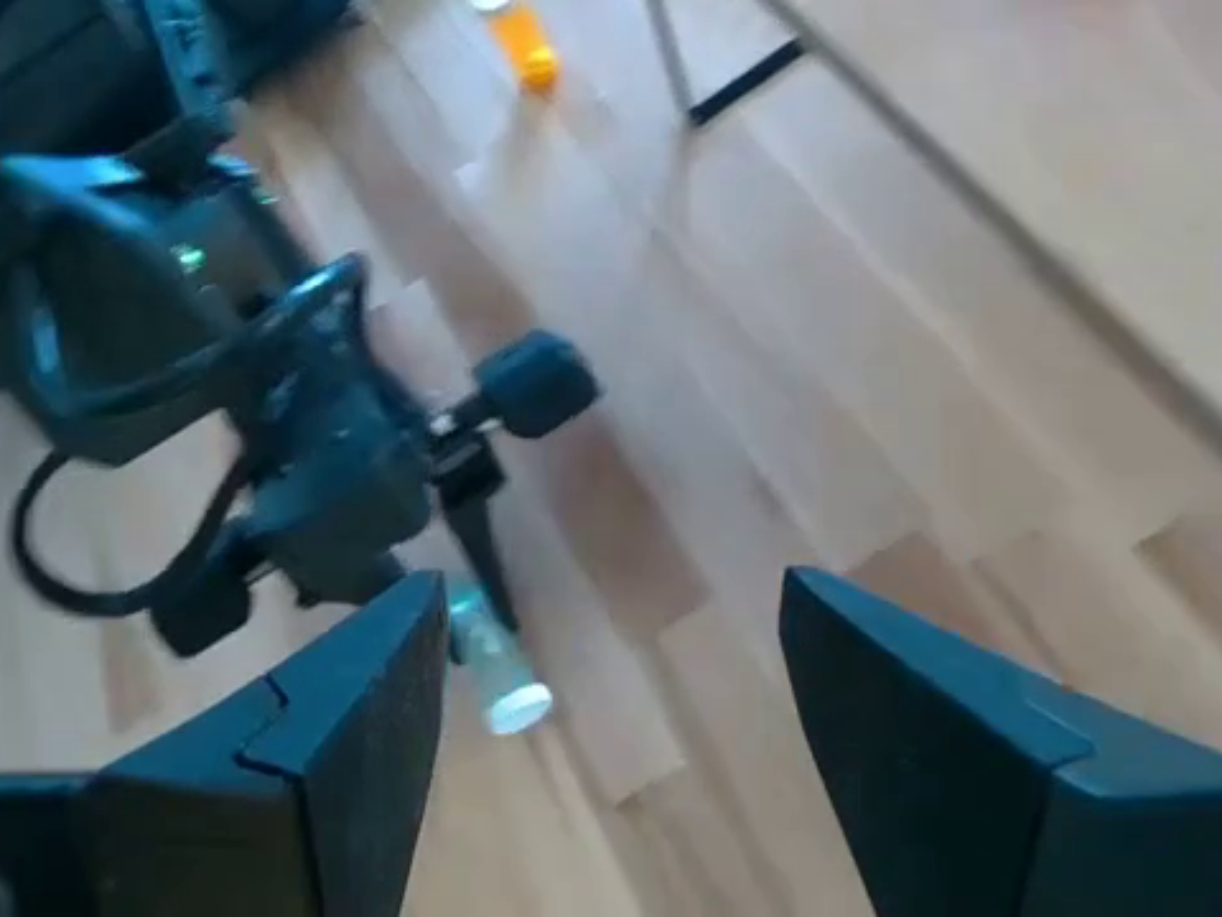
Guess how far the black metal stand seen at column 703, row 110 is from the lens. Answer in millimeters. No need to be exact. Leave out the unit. 416
